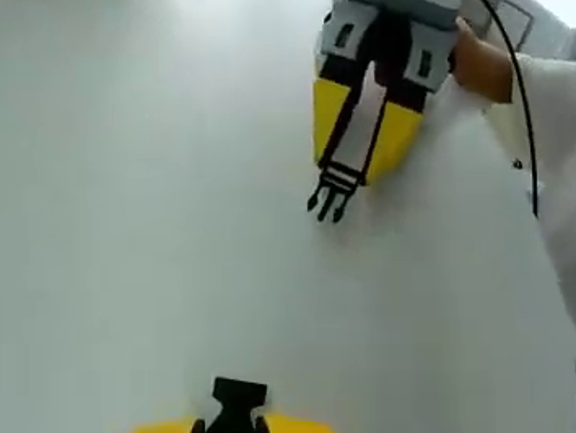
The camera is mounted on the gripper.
Q: Tell me the distance from the camera to the spot at pixel (388, 124).
A: Approx. 17.5 cm.
Q: How far are the spot at pixel (474, 210) and the spot at pixel (469, 98) from each other?
A: Approx. 18.7 cm.
Q: What's the difference between how far the spot at pixel (474, 210) is and how far the white table at pixel (10, 272) is from the camera?
A: Approx. 9.6 cm.
Q: Give the depth of the spot at pixel (474, 218) relative to the camera.
A: Approx. 22.6 cm.
